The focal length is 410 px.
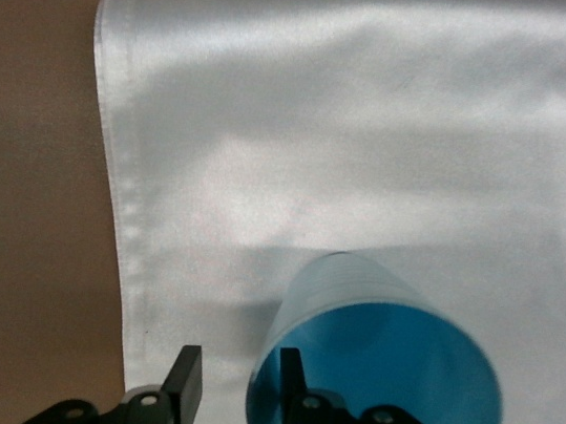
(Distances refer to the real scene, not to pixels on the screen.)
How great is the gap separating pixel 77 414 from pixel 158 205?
3.98 inches

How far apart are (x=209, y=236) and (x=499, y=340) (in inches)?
6.25

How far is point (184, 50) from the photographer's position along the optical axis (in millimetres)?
162

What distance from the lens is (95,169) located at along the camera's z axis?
0.625 feet

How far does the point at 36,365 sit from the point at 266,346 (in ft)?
0.45

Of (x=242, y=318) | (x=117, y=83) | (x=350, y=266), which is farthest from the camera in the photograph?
(x=242, y=318)

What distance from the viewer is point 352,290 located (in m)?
0.15

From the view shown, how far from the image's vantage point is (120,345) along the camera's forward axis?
20.4 centimetres

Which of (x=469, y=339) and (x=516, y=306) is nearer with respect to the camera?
(x=469, y=339)

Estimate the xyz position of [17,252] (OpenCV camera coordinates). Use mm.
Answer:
(-132, 20, 194)

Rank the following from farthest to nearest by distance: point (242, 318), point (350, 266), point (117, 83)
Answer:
point (242, 318) → point (350, 266) → point (117, 83)

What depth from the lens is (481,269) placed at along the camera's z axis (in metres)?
0.21

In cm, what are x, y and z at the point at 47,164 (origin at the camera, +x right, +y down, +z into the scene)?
(-11.2, -2.3, 18.8)

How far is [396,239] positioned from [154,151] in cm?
12.1

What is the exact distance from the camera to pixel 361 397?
174mm

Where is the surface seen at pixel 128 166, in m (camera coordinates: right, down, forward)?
(-0.068, -0.020, 0.178)

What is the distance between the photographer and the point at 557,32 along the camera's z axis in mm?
182

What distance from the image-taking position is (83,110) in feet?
0.61

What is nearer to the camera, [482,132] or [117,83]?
[117,83]

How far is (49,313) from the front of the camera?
19.9 cm

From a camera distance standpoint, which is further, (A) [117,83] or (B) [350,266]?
(B) [350,266]

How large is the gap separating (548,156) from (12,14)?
0.25 metres

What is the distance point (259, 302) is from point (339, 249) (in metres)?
0.05
